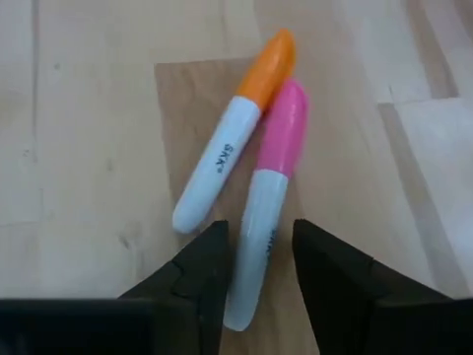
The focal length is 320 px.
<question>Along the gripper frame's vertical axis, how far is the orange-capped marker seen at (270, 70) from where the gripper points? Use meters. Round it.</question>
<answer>Move the gripper 0.05 m up.</answer>
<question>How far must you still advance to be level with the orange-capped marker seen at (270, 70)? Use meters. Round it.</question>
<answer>The orange-capped marker seen at (270, 70): 0.03 m.</answer>
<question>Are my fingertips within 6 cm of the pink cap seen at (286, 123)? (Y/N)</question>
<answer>Y.</answer>
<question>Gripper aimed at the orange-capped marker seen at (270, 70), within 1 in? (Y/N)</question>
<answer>N.</answer>
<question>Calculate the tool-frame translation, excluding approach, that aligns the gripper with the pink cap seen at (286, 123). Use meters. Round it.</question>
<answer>The gripper should go 0.01 m right and 0.04 m up.</answer>
